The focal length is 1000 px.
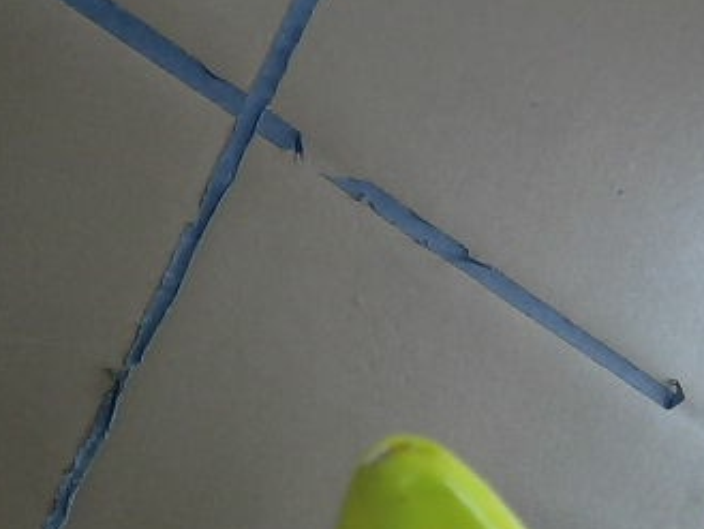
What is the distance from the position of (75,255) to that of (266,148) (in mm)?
85

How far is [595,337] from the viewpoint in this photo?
1.657 feet

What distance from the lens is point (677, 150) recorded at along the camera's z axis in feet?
1.729

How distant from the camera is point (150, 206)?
358 millimetres

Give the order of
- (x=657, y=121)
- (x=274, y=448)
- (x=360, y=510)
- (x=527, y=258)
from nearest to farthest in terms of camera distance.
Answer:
(x=360, y=510), (x=274, y=448), (x=527, y=258), (x=657, y=121)

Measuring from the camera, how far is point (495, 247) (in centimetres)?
45.8

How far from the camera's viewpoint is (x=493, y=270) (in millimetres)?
458

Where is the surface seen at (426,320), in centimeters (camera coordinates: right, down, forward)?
(3.3, 2.5, 43.8)

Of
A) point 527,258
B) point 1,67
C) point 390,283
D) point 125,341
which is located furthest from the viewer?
point 527,258

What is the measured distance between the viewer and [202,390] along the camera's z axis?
1.233 feet

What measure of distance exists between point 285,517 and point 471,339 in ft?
0.391

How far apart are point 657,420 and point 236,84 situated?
1.013 ft

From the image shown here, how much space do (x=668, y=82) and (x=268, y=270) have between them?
251 millimetres

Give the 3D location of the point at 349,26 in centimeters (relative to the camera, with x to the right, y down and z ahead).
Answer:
(-0.1, -9.3, 40.1)

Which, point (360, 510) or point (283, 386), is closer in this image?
point (360, 510)

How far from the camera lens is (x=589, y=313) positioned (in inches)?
19.68

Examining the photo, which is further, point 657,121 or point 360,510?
point 657,121

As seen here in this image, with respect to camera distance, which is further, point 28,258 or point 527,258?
point 527,258

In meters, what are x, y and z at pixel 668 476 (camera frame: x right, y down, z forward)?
(0.178, 0.119, 0.552)

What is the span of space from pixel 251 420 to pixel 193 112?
0.120 m

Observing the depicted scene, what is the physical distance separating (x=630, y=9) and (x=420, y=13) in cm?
13.2

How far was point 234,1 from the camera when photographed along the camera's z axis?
0.371 m

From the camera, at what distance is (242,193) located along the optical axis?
0.379 meters
